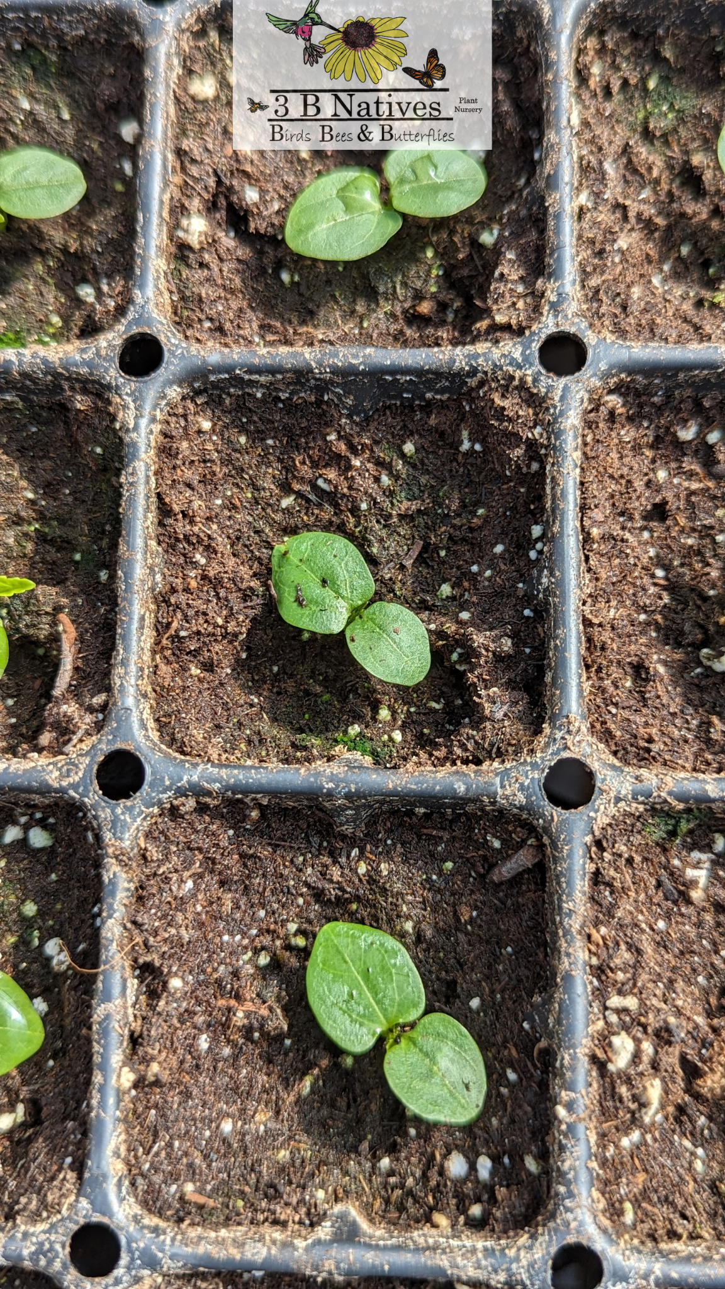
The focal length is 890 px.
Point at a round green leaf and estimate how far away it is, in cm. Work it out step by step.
Pixel: (361, 985)
Edge pixels: (337, 922), (379, 1034)
Apparent size = sqrt((379 - 337)^2 + (1034 - 922)^2) = 120 px
True size: about 1.3 cm
Depth = focal length * true size / apparent size = 890 * 1.3 / 120 = 9.6 cm
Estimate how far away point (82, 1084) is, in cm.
10.1
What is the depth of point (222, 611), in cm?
11.3
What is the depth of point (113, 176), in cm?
11.6
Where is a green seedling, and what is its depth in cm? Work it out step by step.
Pixel: (363, 210)
Edge pixels: (286, 236), (481, 167)
Apparent size = sqrt((481 - 286)^2 + (236 - 167)^2) = 207 px
True size: about 2.5 cm
Depth = focal length * true size / apparent size = 890 * 2.5 / 207 = 10.7 cm
